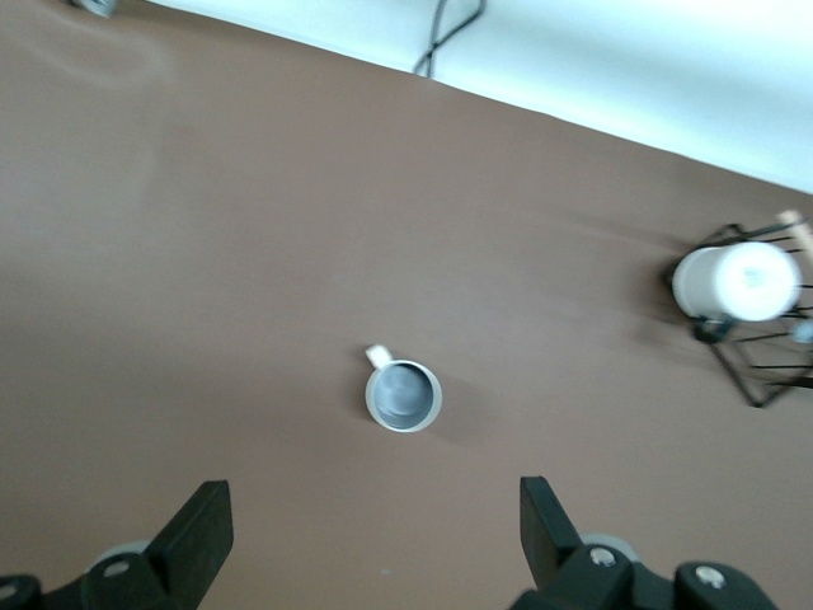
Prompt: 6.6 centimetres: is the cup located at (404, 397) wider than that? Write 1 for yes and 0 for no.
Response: 1

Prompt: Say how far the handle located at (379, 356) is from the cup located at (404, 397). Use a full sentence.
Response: The direct distance between the handle located at (379, 356) and the cup located at (404, 397) works out to 6.3 centimetres.

